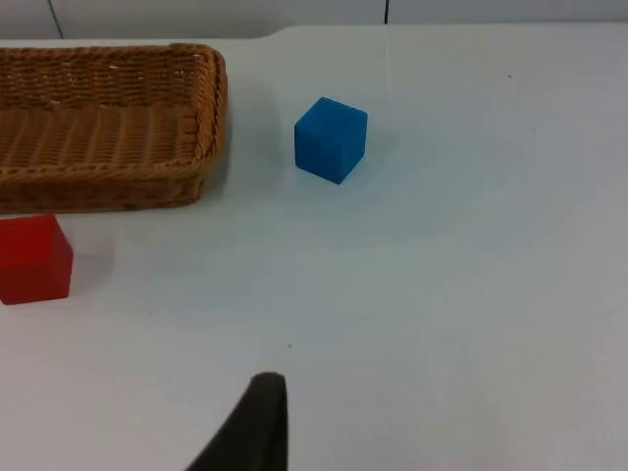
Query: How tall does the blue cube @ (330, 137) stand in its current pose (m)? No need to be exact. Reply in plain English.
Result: Its top is 0.05 m up.
